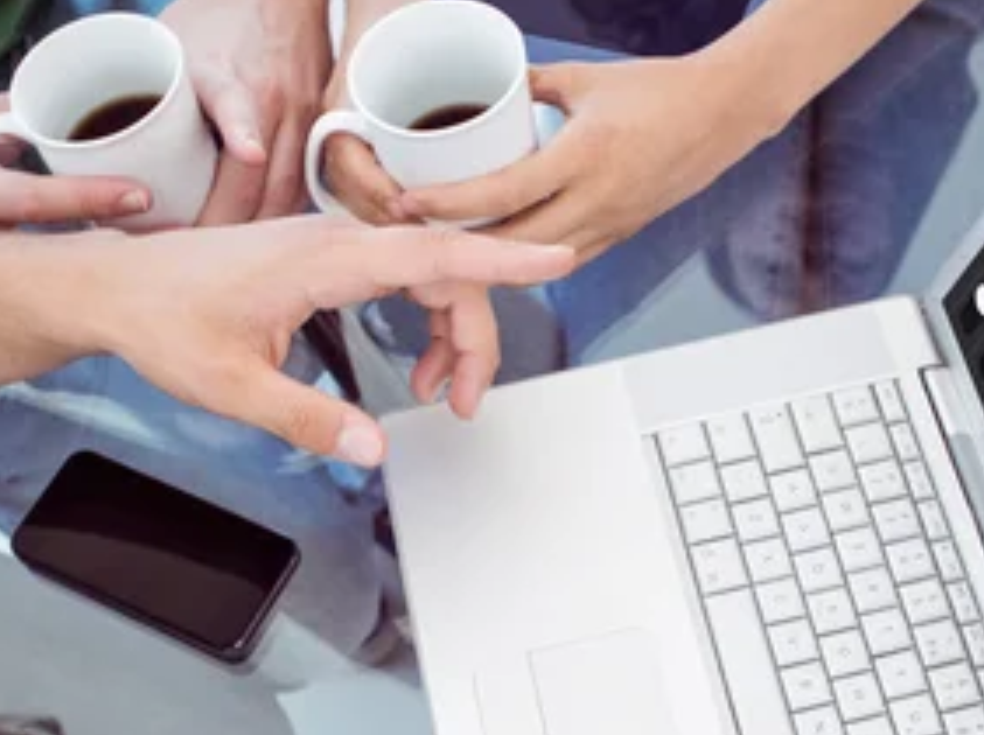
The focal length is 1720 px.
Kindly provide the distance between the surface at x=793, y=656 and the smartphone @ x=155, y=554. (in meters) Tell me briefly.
About 0.262 m.
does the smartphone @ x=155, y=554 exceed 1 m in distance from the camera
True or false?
False.
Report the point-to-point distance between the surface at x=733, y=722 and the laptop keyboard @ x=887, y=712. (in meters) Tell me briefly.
The distance is about 0.057 m.
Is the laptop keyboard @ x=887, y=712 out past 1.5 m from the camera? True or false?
False.
